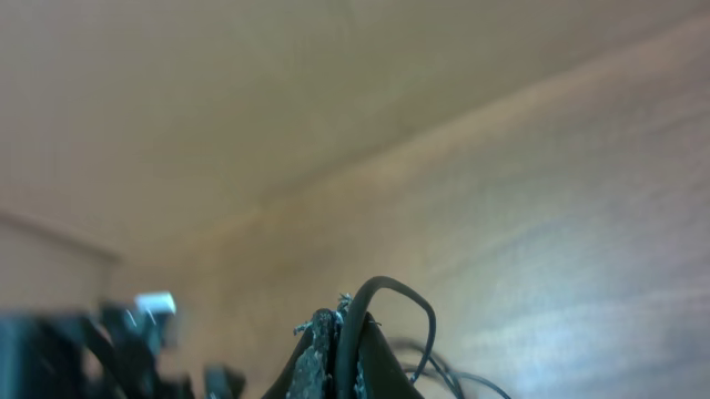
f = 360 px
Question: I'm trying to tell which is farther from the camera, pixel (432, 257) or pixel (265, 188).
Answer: Looks like pixel (265, 188).

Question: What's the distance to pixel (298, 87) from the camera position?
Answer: It's 56.6 cm away.

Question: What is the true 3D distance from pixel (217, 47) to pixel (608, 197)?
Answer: Best guess: 56.7 cm.

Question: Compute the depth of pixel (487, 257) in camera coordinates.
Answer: About 52.5 cm.

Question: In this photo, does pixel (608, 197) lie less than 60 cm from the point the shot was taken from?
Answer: yes

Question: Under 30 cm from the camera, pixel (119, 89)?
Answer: no

